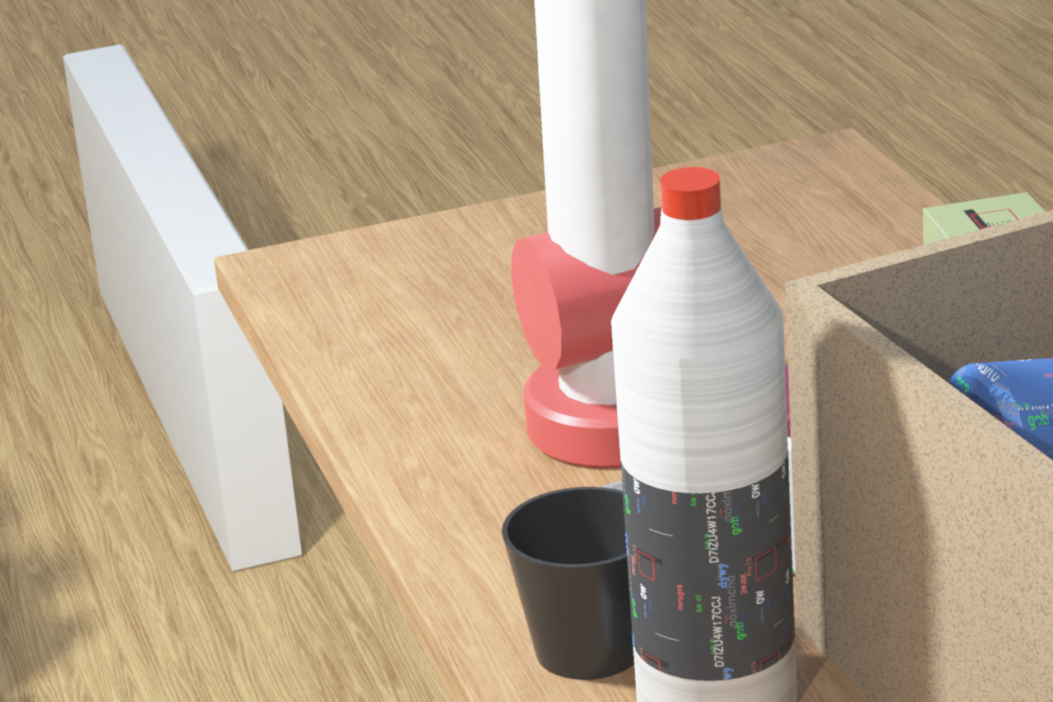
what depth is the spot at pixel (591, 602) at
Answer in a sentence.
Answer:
The camera depth at the spot at pixel (591, 602) is 5.1ft.
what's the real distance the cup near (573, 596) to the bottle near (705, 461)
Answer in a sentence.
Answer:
Going straight from the cup near (573, 596) to the bottle near (705, 461) covers 0.5ft.
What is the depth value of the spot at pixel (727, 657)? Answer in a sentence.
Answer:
In this image, the depth of the spot at pixel (727, 657) is roughly 4.9ft.
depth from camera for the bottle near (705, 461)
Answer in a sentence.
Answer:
The bottle near (705, 461) is at a depth of 4.7ft.
